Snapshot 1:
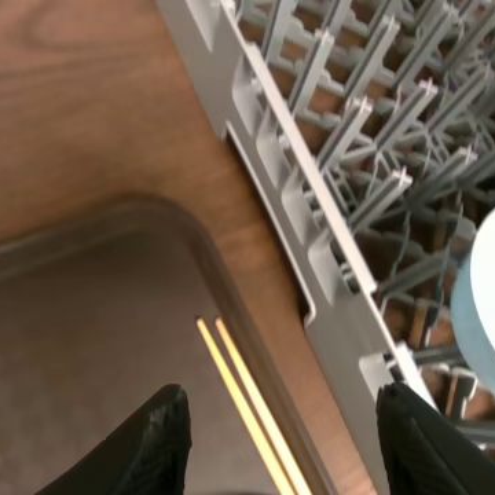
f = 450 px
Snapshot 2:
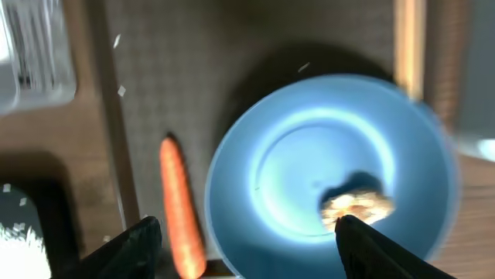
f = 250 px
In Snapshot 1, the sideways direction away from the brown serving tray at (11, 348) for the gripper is right.
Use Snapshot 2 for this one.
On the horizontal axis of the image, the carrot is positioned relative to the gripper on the left.
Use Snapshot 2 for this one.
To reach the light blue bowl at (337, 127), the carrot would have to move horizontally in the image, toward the right.
